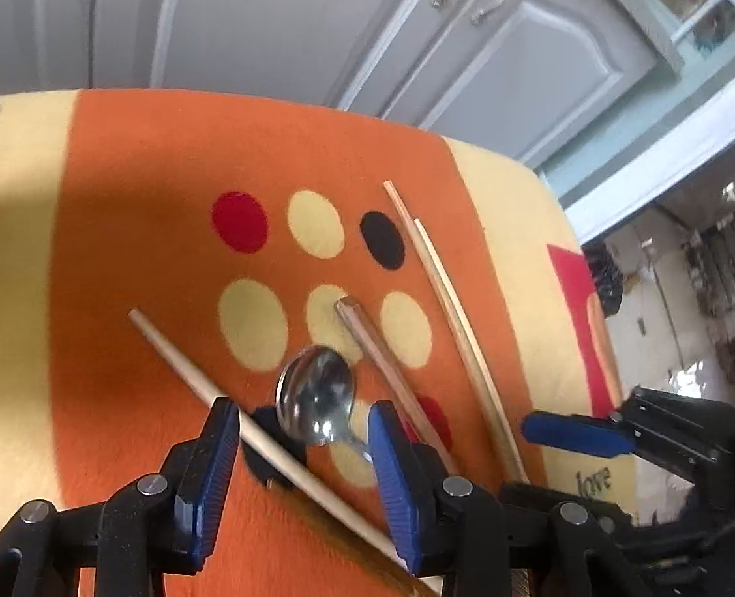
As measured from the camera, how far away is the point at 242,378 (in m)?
0.16

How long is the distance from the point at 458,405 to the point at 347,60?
487 millimetres

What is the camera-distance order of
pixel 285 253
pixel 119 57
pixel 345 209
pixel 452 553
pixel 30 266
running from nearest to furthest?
pixel 452 553 → pixel 30 266 → pixel 285 253 → pixel 345 209 → pixel 119 57

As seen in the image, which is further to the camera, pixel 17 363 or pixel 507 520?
pixel 17 363

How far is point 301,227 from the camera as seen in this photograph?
0.20 metres

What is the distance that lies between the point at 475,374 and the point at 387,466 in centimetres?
13.4

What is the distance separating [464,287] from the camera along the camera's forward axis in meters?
0.24

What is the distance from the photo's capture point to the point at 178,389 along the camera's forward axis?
0.14 meters

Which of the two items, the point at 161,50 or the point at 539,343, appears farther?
the point at 161,50

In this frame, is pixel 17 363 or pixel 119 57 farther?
pixel 119 57

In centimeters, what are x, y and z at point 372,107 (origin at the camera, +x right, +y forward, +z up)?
(1.7, 59.6, 30.7)

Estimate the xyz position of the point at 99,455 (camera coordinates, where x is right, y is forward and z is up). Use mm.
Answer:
(-97, 115, -58)

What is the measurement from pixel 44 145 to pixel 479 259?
268mm

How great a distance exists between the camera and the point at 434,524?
71 millimetres

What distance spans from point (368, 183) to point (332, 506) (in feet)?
0.58

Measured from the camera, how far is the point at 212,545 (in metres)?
0.07

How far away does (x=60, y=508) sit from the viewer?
99mm

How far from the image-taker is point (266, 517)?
0.14m

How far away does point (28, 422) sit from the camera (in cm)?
10.5

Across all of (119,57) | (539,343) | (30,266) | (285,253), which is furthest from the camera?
(119,57)

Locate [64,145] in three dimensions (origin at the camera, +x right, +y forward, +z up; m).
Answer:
(-0.150, 0.151, 0.082)

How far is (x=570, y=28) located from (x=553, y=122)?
0.24 meters

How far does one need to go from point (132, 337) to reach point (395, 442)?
0.11m
